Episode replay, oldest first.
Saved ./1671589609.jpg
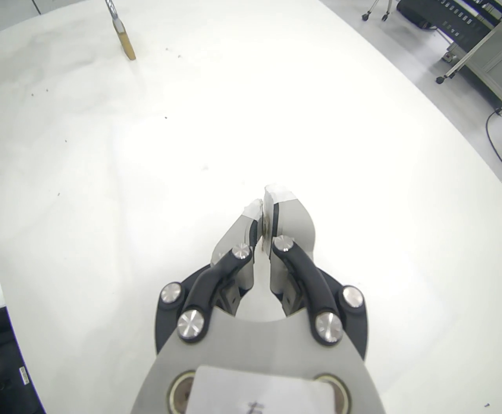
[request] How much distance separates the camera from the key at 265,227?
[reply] about 11.6 cm
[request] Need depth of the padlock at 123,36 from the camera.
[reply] about 21.4 cm
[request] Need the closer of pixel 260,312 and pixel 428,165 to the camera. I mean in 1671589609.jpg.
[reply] pixel 260,312
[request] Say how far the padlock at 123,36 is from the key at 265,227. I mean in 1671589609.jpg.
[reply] about 29.8 cm
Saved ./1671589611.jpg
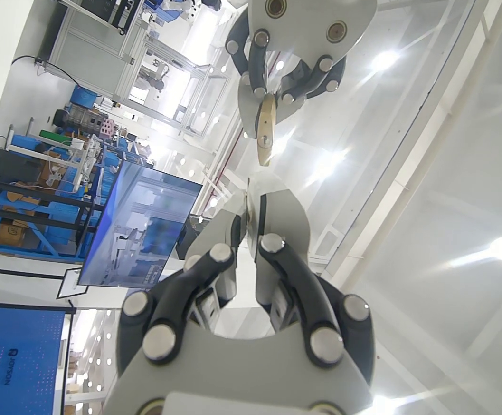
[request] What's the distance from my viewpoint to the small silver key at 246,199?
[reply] about 11.8 cm
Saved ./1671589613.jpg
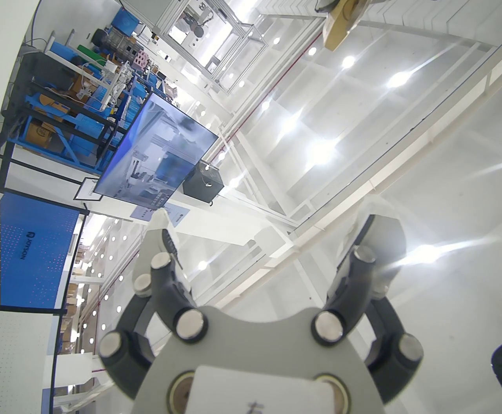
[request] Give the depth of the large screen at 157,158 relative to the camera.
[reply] about 203.9 cm
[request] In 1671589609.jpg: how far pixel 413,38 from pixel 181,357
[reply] about 323.7 cm
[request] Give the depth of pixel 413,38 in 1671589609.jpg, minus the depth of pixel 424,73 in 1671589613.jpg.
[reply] -84.3 cm
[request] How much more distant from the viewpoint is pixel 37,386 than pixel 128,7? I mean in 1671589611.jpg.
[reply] about 39.7 cm
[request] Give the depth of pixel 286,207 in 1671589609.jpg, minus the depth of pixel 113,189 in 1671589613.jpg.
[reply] -200.9 cm
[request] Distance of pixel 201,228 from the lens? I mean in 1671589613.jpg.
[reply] about 372.1 cm
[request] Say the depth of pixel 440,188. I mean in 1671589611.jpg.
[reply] about 276.5 cm
